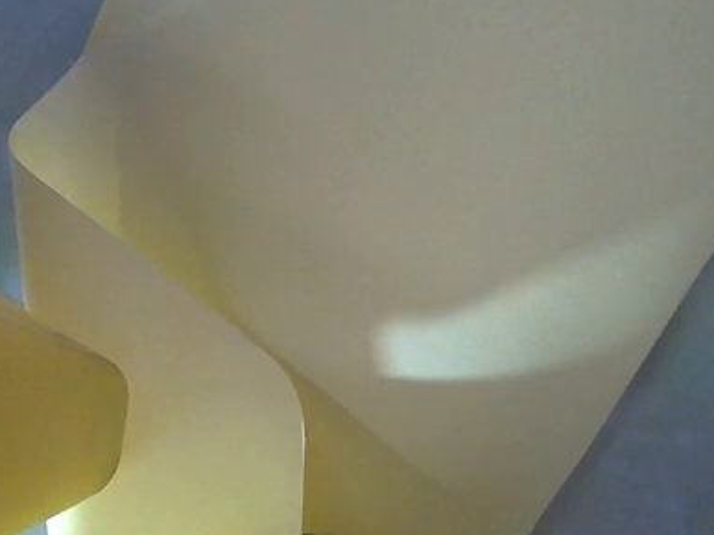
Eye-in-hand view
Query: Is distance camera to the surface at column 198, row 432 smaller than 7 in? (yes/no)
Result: Yes
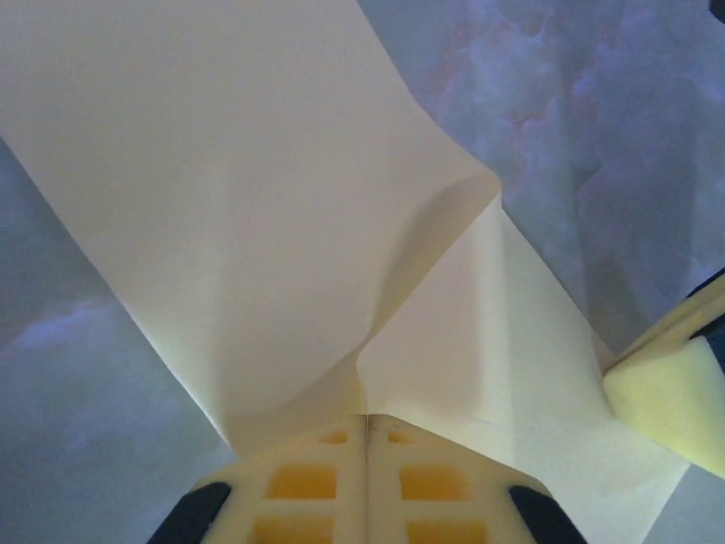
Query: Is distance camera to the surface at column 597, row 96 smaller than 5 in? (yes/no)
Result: No
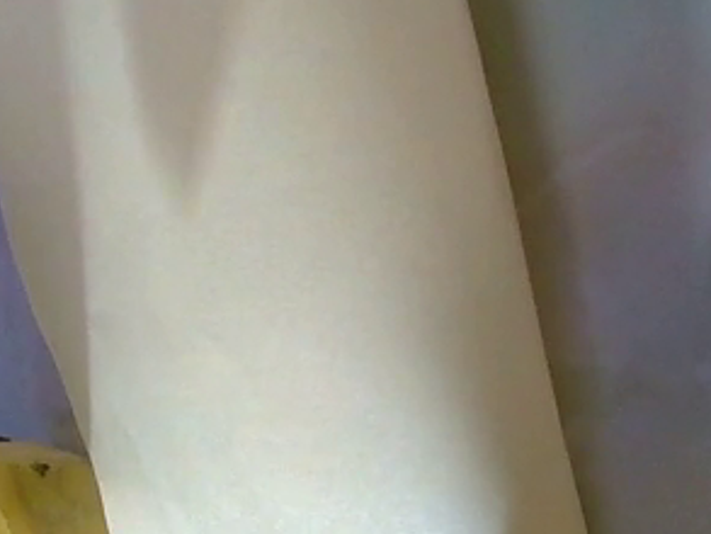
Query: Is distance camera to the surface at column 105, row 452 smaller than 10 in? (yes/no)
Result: Yes
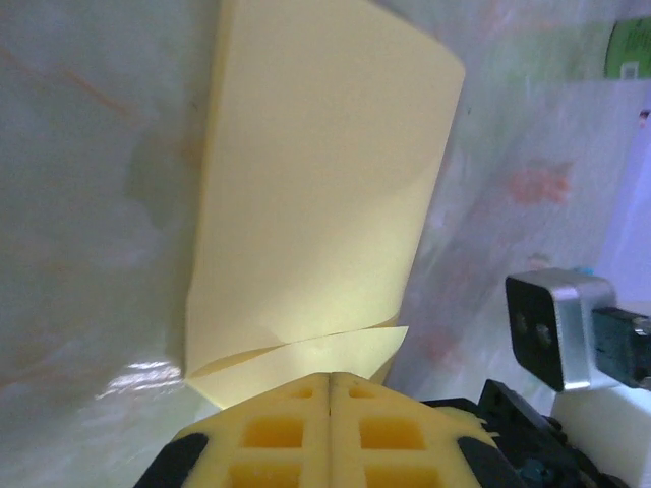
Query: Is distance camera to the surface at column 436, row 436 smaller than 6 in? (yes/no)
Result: Yes
